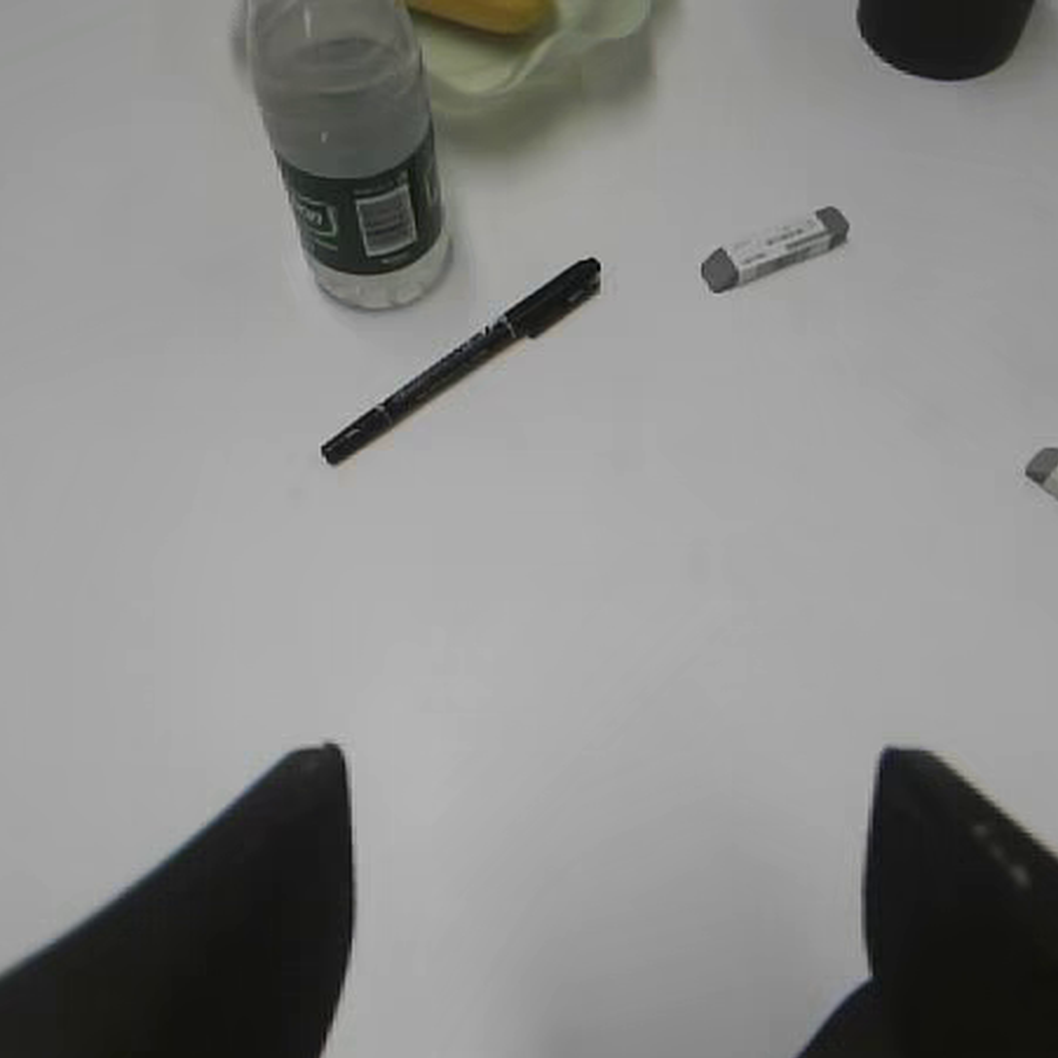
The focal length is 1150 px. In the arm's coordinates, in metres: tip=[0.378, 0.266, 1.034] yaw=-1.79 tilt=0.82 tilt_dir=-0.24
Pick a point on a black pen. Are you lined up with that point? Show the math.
Black pen: at (573, 282)
Going straight down, the gripper lands at: (571, 997)
Offset right in the image ≈ -0.003 m
Offset up in the image ≈ 0.273 m
Image right, in the arm's axes = (cos(yaw), sin(yaw)) = (cos(-1.79), sin(-1.79)) = (-0.217, -0.976)
Image up, in the arm's axes = (-sin(yaw), cos(yaw)) = (0.976, -0.217)
Move = offset right × image right + offset up × image up = -0.003 × (-0.217, -0.976) + 0.273 × (0.976, -0.217) = (0.267, -0.056) m
New position = tip + move = (0.378, 0.266) + (0.267, -0.056) = (0.645, 0.210) m
Length of the move = √(0.267² + (-0.056)²) = 0.273 m
Lined up (within 0.02 m)? 0.273 ≥ 0.02, so no
